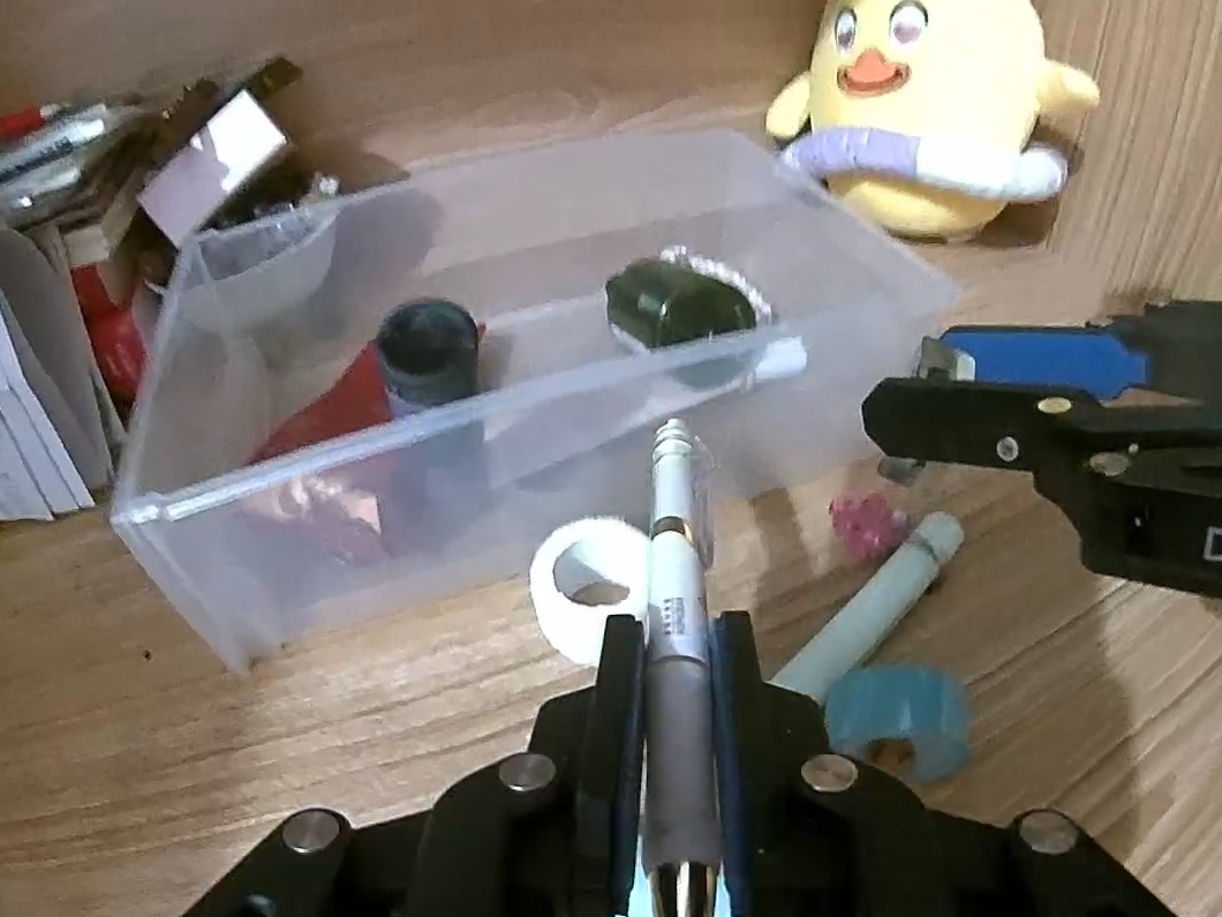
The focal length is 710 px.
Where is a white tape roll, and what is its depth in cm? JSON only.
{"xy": [588, 573], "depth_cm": 20.9}
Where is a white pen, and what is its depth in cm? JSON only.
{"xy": [678, 682], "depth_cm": 10.9}
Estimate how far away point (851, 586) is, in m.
0.223
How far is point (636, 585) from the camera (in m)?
0.203
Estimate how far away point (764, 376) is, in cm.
20.4
